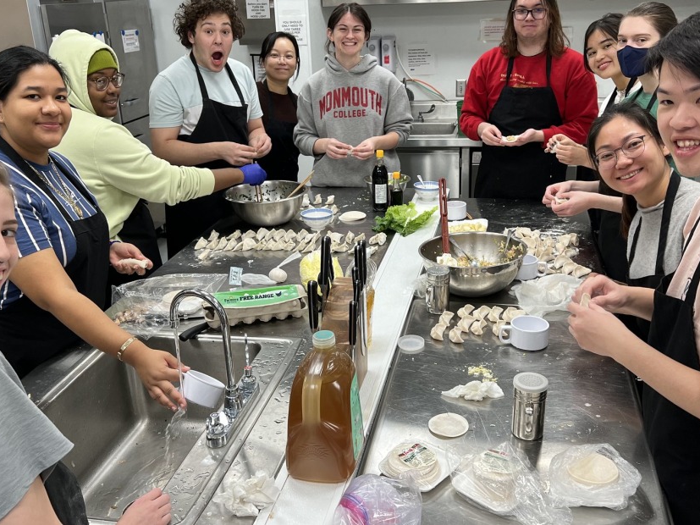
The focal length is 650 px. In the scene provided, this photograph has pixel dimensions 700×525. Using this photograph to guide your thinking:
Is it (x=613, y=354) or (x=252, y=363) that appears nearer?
(x=613, y=354)

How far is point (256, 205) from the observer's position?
116 inches

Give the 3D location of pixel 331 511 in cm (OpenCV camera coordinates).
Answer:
(-4, 48, 126)

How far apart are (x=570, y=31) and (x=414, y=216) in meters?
3.20

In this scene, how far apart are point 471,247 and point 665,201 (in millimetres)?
729

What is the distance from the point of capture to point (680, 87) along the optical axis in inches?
45.0

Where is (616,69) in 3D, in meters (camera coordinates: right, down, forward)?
(1.27, -0.92, 3.06)

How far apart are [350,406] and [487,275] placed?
949 millimetres

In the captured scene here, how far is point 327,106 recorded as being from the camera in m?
3.80

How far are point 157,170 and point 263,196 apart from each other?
31.9 inches

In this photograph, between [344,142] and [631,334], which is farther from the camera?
[344,142]

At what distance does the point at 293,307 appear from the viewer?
2.07m

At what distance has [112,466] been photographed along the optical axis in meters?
1.87

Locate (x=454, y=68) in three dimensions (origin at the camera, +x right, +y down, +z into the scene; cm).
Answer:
(88, -164, 547)

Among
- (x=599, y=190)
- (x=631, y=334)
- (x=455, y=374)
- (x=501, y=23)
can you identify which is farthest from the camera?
(x=501, y=23)

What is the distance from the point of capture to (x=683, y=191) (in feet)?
6.37

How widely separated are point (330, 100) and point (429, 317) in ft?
6.84

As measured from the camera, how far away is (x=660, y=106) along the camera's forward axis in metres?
1.24

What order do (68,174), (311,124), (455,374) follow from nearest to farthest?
1. (455,374)
2. (68,174)
3. (311,124)

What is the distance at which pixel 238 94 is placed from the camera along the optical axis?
3515 millimetres

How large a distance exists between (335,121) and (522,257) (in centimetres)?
191

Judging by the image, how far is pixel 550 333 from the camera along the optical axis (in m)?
1.93

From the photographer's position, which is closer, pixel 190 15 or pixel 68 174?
pixel 68 174
